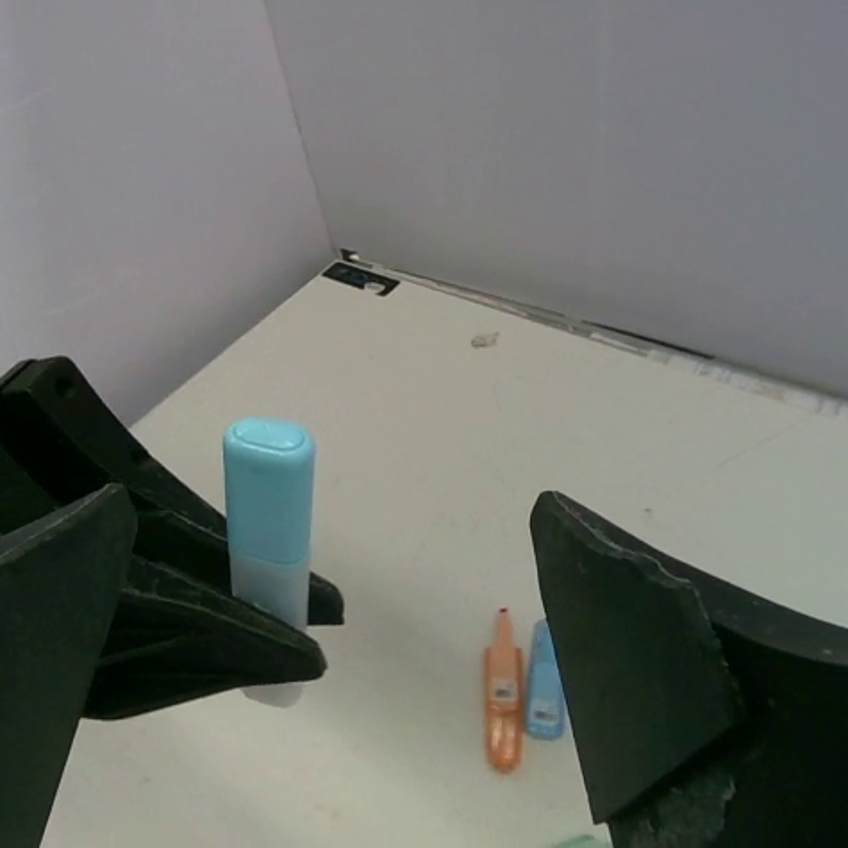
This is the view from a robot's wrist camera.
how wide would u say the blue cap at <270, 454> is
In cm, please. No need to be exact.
2 centimetres
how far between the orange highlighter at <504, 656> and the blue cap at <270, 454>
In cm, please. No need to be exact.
38 centimetres
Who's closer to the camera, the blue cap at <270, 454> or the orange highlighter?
the blue cap
